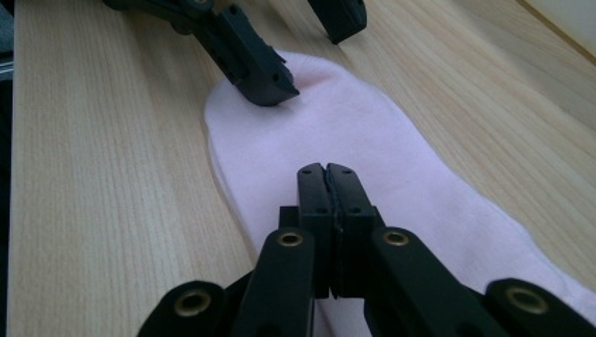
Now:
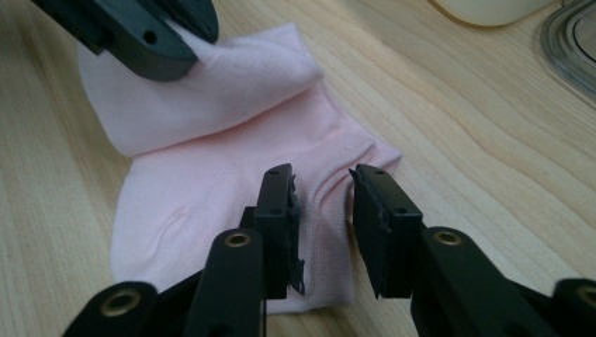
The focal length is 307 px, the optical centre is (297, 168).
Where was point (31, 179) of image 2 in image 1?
[200, 190]
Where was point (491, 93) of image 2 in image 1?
out of view
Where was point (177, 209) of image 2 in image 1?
hidden
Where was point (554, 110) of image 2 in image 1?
out of view
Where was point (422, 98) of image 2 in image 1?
out of view
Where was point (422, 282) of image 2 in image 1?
on the gripper
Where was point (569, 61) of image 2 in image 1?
out of view
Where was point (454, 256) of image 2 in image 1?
on the gripper
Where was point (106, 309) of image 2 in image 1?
on the gripper
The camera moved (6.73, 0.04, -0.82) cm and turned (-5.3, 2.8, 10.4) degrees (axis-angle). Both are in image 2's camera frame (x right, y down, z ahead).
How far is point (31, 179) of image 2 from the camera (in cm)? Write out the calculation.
Match in image 1: (200, 190)
Lens distortion: small
Without the rotation = (200, 190) rotated by (5.3, -2.8, -10.4) degrees = (187, 181)
Parallax in x = 187 - 31 = 156 px
Pixels from centre = 187 - 297 = -110 px
Depth = (focal length × move right - pixels from centre × move ahead) / parallax = (307 × 6.73 - (-110) × (-0.82)) / 156 = (2066.11 - 90.2) / 156 = 1975.91 / 156 = 12.7 cm
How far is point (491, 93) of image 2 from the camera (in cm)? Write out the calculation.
Match in image 1: out of view, so can't triangulate
Depth ≈ 14.0 cm
